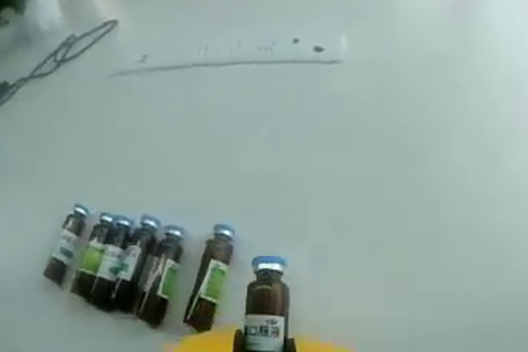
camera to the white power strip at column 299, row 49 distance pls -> Roughly 338 millimetres.
